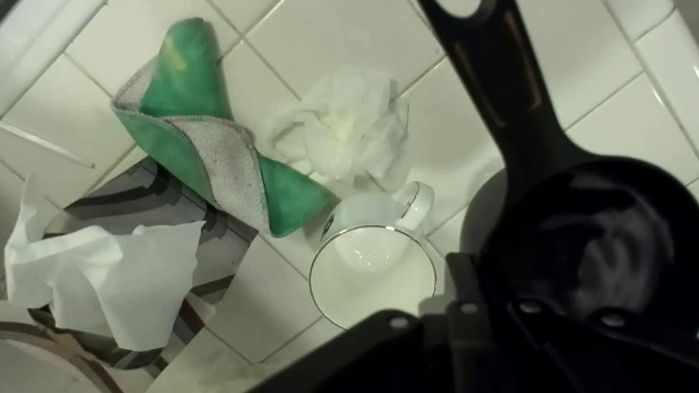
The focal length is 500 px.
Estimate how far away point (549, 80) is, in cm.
40.5
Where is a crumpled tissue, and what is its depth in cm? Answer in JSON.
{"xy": [346, 126], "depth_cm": 40.2}
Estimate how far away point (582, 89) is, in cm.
40.8
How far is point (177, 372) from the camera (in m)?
0.525
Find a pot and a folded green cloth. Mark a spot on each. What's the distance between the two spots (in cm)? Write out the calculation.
Pot: pixel (600, 243), depth ≈ 18.6 cm
Folded green cloth: pixel (187, 88), depth ≈ 39.3 cm
Difference across the image ≈ 25.8 cm
Depth difference = 39.3 − 18.6 = 20.7 cm
Distance = √(difference across the image² + depth difference²) = √(25.8² + 20.7²) = 33.1 cm
